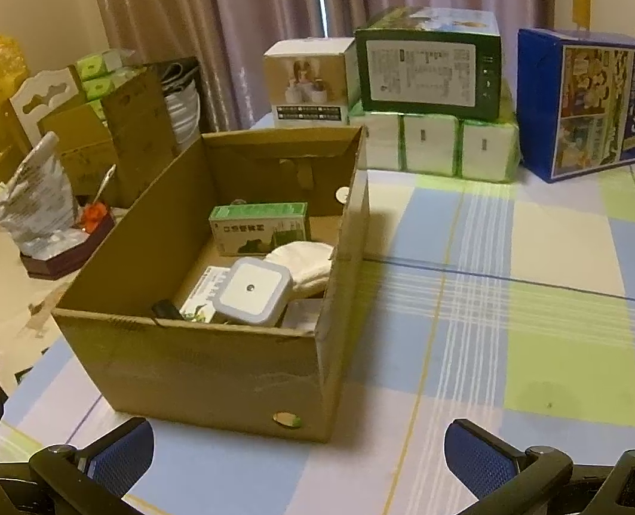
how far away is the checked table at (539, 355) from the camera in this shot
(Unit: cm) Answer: ~39 cm
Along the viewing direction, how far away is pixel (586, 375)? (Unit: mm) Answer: ~359 mm
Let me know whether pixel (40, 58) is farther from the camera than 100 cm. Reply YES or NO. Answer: YES
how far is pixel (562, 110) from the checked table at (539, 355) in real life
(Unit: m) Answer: ~0.38 m
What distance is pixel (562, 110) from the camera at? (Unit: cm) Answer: ~56 cm
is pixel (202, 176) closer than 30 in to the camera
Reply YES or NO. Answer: YES
